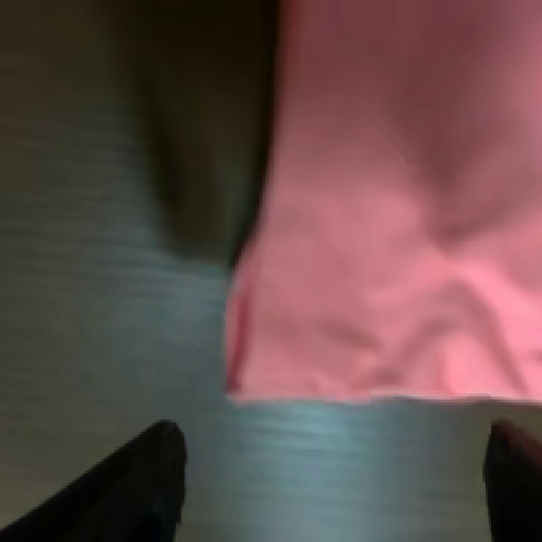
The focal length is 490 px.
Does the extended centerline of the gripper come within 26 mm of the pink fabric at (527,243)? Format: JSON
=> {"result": false}
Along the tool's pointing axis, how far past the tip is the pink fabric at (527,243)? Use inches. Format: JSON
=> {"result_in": 2.0}
